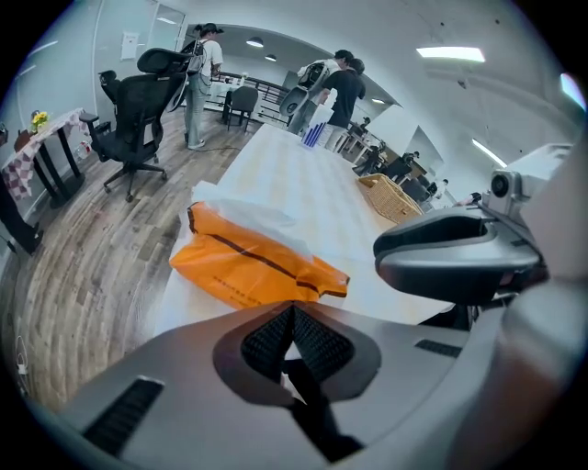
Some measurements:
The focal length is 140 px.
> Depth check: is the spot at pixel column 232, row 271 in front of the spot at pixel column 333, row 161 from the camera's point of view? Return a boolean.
True
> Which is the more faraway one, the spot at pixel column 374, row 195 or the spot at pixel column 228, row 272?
spot at pixel column 374, row 195
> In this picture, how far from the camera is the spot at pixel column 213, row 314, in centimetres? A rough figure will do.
11
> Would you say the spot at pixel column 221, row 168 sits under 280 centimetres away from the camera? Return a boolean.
True
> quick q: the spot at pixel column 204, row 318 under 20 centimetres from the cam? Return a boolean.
True
